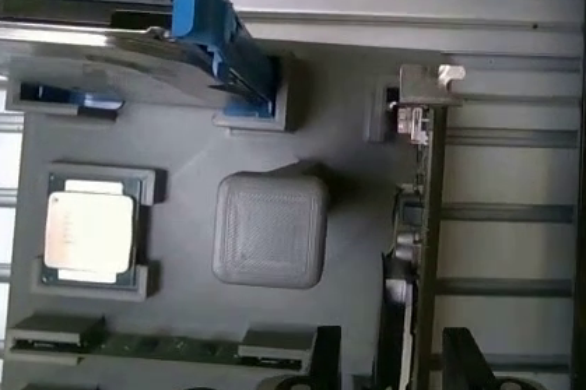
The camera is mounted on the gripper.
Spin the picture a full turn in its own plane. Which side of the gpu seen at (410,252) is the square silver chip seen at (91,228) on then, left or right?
left

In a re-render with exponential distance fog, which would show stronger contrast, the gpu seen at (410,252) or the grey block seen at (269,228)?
the grey block

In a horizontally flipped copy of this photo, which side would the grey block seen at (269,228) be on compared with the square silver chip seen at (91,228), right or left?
left

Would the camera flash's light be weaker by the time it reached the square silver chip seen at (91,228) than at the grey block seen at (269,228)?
yes

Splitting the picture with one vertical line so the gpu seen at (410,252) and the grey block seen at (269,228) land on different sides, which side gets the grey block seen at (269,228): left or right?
left

